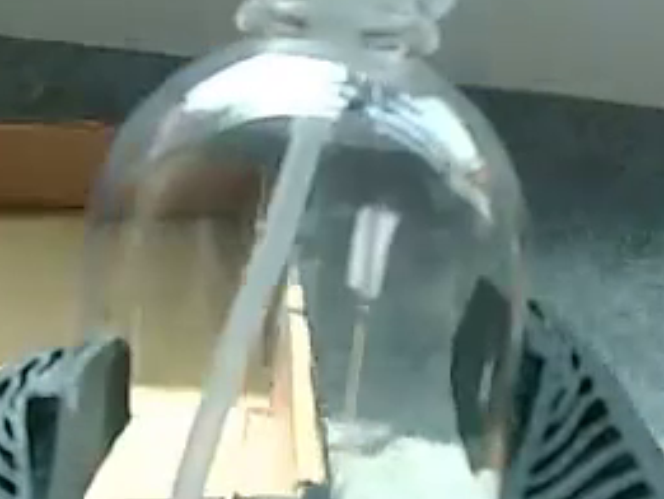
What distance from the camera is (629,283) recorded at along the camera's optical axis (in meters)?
0.44

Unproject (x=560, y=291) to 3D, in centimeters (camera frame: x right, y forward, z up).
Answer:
(8.5, 43.3, -1.5)

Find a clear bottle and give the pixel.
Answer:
(314, 250)

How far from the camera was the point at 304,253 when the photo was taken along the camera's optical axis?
0.339ft

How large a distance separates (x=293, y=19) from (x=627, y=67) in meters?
0.44

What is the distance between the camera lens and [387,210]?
0.344 ft

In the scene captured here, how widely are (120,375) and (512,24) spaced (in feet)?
1.42

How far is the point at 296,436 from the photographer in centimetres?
10.3

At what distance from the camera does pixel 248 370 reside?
0.10m

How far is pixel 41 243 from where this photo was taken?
0.42m

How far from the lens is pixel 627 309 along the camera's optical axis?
0.43 metres

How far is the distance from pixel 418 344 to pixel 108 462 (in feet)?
0.10

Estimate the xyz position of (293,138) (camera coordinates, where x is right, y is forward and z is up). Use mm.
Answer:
(-3, 104, 10)

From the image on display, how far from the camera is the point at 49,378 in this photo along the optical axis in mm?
113

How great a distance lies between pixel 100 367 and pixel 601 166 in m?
0.41
